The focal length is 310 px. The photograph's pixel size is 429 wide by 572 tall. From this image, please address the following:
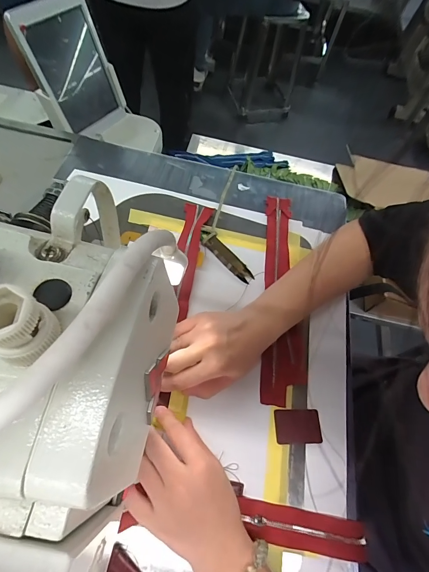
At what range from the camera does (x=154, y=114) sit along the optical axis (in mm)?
2106

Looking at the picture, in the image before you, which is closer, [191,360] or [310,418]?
[191,360]

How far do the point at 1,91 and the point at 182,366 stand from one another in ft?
2.883

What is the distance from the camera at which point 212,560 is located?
9.84 inches

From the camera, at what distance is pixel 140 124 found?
0.735 meters

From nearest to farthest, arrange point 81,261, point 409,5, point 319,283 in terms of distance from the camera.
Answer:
1. point 81,261
2. point 319,283
3. point 409,5

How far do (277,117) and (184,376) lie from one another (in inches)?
82.26

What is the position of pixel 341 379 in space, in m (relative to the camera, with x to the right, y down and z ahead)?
(0.165, 0.122, 0.406)

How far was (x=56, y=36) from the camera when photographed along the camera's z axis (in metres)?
0.548

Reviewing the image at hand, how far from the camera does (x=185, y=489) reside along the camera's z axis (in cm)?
25.4

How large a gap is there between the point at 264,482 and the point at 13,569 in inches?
11.08

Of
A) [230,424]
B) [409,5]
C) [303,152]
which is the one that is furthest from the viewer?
[303,152]

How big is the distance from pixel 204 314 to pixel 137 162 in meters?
0.314

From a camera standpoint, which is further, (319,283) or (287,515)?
(319,283)

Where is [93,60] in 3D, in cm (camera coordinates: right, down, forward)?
(-23.7, -44.3, 61.3)

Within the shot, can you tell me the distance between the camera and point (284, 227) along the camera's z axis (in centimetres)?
47.4

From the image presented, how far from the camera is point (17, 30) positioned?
0.497 meters

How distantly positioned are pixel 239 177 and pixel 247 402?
1.154 feet

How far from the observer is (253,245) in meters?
0.457

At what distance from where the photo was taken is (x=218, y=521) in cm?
26.0

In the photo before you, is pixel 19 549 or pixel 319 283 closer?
pixel 19 549

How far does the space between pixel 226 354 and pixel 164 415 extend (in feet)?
0.275

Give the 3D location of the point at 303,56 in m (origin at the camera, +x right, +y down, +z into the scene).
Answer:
(0.613, -1.584, 2.161)
